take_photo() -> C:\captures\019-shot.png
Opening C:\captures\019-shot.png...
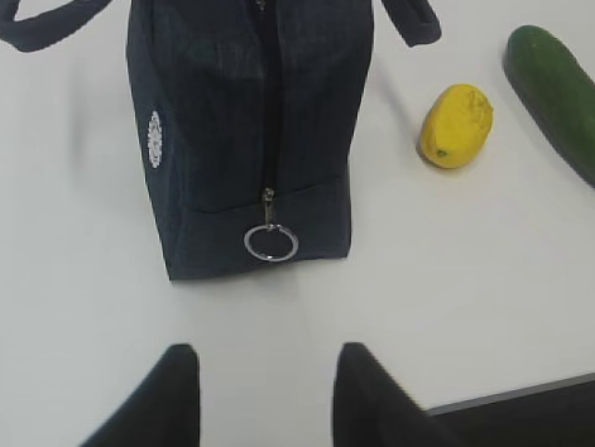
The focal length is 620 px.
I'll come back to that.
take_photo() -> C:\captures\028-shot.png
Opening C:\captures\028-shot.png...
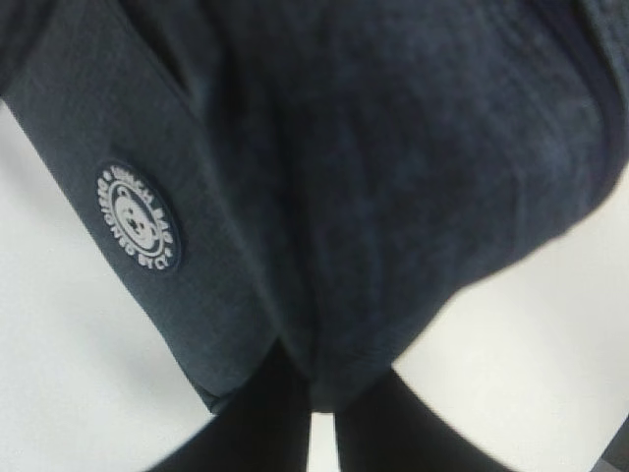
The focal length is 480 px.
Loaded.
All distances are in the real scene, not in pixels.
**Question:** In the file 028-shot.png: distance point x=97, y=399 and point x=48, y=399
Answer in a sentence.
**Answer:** As the crow flies, point x=97, y=399 to point x=48, y=399 is 2.1 centimeters.

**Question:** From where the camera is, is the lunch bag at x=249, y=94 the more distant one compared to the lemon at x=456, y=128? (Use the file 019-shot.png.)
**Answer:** No.

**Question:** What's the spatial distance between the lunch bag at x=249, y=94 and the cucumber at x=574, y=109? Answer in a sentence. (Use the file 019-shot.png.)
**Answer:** The vector from the lunch bag at x=249, y=94 to the cucumber at x=574, y=109 has a length of 32.5 centimeters.

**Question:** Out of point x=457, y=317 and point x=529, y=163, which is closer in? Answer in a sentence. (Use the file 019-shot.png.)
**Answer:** Between point x=457, y=317 and point x=529, y=163, the lens is nearest to point x=457, y=317.

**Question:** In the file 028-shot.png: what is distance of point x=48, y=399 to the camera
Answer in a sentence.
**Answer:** The depth of point x=48, y=399 is 22.5 centimeters.

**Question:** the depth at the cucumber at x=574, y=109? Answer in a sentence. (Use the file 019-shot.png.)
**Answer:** Looking through the camera, the cucumber at x=574, y=109 is about 51.9 centimeters away.

